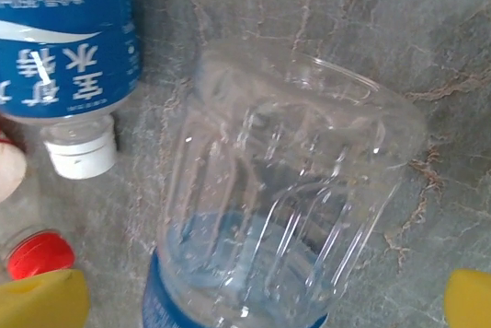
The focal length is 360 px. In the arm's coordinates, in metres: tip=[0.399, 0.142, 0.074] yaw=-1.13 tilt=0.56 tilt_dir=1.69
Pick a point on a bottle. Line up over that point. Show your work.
Bottle: pixel (293, 148)
Where the gripper would land: (337, 208)
Error right in the picture ≈ -0.019 m
Error up in the picture ≈ 0.021 m
Picture right, in the arm's axes = (cos(yaw), sin(yaw)) = (cos(-1.13), sin(-1.13)) = (0.427, -0.904)
Picture up, in the arm's axes = (-sin(yaw), cos(yaw)) = (0.904, 0.427)
Move = error right × picture right + error up × picture up = -0.019 × (0.427, -0.904) + 0.021 × (0.904, 0.427) = (0.011, 0.026) m
Target = tip + move = (0.399, 0.142) + (0.011, 0.026) = (0.410, 0.168) m
Length of the move = √(0.011² + 0.026²) = 0.028 m
Already lined up (within 0.02 m)? 0.028 ≥ 0.02, so no
